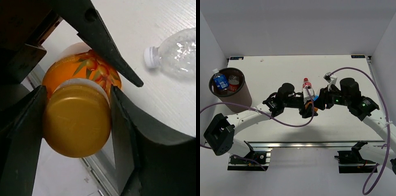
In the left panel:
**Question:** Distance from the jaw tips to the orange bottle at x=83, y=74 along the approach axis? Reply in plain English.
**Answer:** Counting only the direction the gripper points, the orange bottle at x=83, y=74 is ahead of the jaw tips by 0.9 cm.

